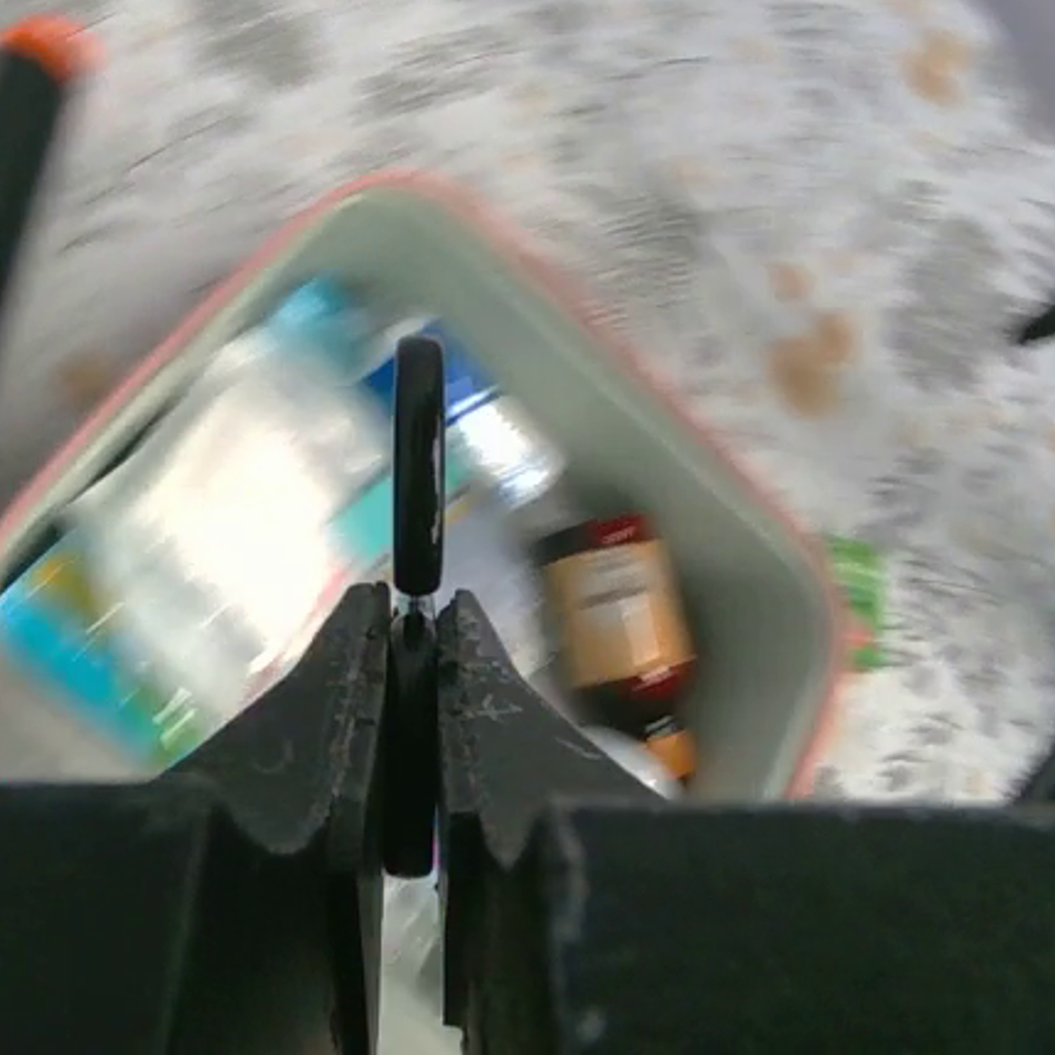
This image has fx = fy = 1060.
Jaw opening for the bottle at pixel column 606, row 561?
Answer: ~1.9 inches.
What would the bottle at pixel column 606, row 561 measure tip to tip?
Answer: ~3.5 inches.
